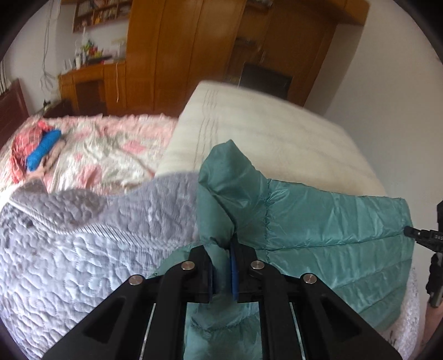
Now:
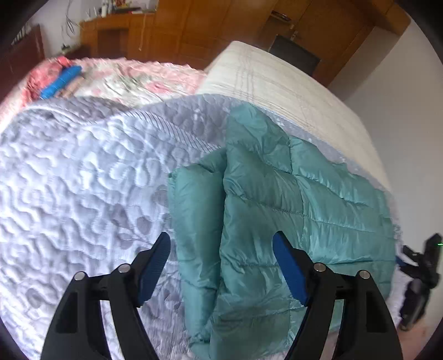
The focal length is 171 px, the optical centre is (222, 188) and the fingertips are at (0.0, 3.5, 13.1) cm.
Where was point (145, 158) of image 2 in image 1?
[113, 268]
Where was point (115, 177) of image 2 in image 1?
[93, 288]
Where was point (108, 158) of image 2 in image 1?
[83, 276]
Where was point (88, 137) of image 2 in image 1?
[62, 259]
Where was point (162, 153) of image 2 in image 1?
[126, 262]
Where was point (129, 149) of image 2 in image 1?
[97, 265]
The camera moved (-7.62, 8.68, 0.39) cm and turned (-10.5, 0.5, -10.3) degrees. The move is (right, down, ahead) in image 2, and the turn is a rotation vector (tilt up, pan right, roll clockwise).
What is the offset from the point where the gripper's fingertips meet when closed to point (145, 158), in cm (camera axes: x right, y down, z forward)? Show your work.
Same point in image 1: (113, 268)
Lens distortion: too large to triangulate
Estimated depth ≈ 19.3 cm
Right of the camera ≈ -9.5 cm
Down from the camera ≈ -3.7 cm
From the fingertips = (right, down, depth) − fingertips = (-9.5, -3.7, 19.3) − (0.0, 3.5, 13.1) = (-9.5, -7.2, 6.2) cm
Would the fingertips close on that exact spot? no
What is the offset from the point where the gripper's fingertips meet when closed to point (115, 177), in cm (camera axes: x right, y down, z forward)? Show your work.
Same point in image 1: (93, 288)
Lens distortion: too large to triangulate
Estimated depth ≈ 16.7 cm
Right of the camera ≈ -12.3 cm
Down from the camera ≈ -1.3 cm
From the fingertips = (right, down, depth) − fingertips = (-12.3, -1.3, 16.7) − (0.0, 3.5, 13.1) = (-12.3, -4.8, 3.6) cm
Would the fingertips close on that exact spot? no
